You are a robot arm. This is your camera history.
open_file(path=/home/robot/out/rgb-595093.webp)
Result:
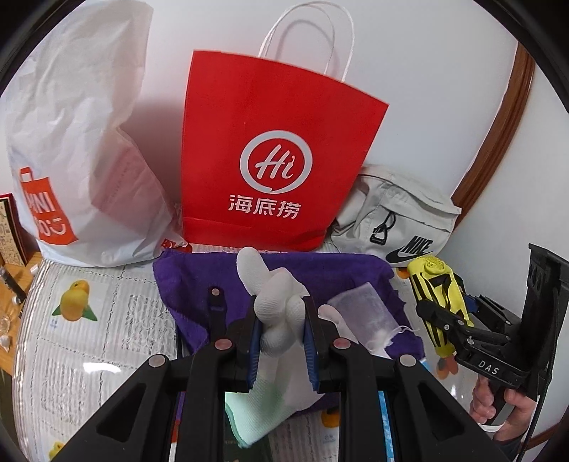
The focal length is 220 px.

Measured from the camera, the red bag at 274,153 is 9.2 inches away.
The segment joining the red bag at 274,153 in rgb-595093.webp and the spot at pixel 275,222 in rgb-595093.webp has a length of 4.2 inches.
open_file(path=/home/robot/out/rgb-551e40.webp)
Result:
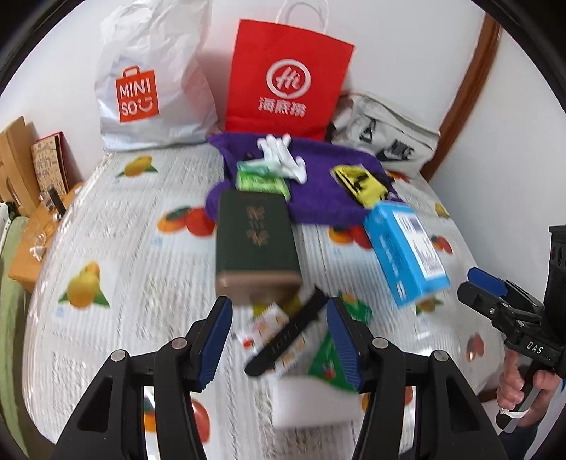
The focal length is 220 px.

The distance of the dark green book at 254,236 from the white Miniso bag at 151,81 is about 12.2 inches.
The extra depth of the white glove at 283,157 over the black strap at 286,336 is 5.6 inches.
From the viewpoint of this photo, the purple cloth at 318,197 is 14.2 inches away.
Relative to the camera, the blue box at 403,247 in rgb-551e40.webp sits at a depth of 10.3 inches.
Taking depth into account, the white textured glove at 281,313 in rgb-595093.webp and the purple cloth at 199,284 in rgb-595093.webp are 7.8 inches apart.
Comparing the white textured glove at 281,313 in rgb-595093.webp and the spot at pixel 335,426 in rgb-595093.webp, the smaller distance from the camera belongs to the white textured glove at 281,313 in rgb-595093.webp.
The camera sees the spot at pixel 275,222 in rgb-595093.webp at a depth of 12.3 inches.
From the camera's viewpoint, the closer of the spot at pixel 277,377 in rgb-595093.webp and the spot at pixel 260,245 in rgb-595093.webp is the spot at pixel 277,377 in rgb-595093.webp.
